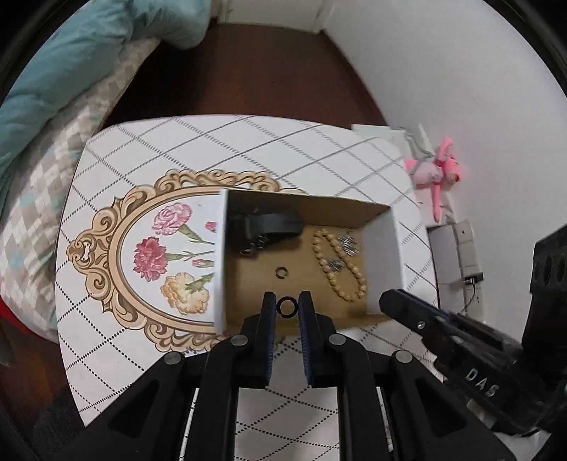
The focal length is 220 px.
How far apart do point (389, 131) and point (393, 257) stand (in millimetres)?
717

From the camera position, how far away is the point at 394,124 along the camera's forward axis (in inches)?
35.06

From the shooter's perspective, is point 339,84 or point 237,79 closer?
point 237,79

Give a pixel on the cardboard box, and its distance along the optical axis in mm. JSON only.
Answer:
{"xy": [384, 248], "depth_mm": 229}

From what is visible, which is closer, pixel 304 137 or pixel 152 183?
pixel 152 183

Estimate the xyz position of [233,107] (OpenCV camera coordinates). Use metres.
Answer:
(-0.238, -0.605, 0.834)

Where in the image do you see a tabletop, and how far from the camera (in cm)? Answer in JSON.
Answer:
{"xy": [247, 149], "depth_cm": 27.1}

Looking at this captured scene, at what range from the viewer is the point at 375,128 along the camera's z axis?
694 mm

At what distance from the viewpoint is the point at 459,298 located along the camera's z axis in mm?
637

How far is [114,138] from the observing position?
8.85 inches

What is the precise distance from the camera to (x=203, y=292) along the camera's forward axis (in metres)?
0.214

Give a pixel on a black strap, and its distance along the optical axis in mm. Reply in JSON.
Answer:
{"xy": [269, 227], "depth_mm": 192}

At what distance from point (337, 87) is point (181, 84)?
2.953ft

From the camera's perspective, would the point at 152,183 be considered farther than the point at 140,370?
Yes

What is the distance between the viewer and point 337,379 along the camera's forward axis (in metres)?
0.067

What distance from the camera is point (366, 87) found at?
3.391 feet

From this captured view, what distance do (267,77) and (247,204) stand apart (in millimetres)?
1142

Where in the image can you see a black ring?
(287, 306)

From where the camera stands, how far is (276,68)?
38.88 inches

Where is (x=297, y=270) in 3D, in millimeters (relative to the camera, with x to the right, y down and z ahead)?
(13, 33, 243)

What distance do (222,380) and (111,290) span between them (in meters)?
0.216

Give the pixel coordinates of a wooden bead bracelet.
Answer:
(337,266)
